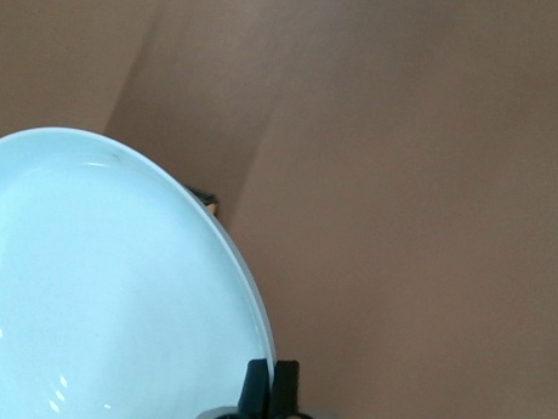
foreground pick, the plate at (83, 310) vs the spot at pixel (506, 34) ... plate at (83, 310)
